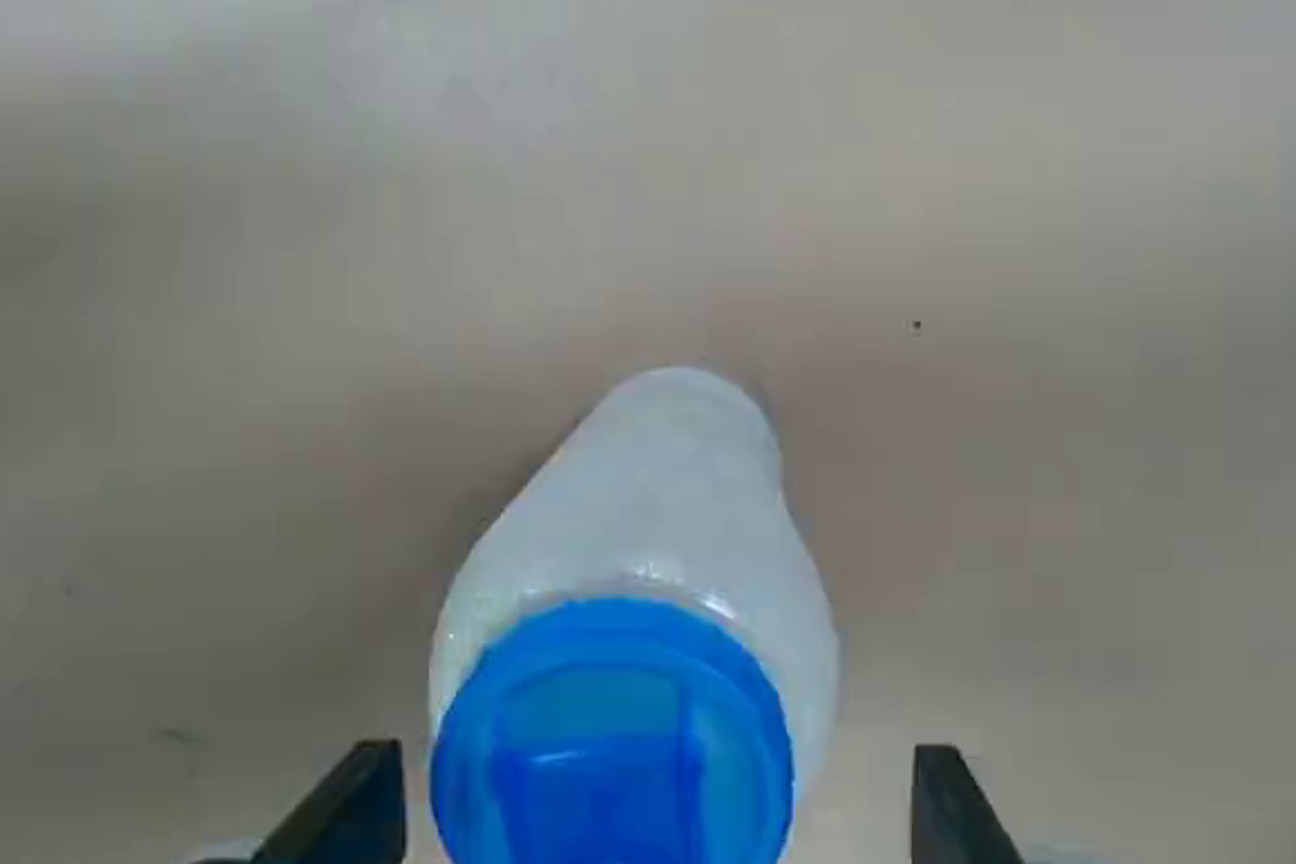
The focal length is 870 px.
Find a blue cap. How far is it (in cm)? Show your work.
Position in the image: (613, 798)
Endpoints: (432, 798), (792, 798)
Size in pixels = 792 − 432 = 360 px
Actual size ≈ 5.8 cm
Depth = focal length × actual size / size in pixels = 870 × 5.8 / 360 = 14.0 cm
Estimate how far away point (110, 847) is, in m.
0.428
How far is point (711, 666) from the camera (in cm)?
14.0
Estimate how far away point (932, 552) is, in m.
0.387
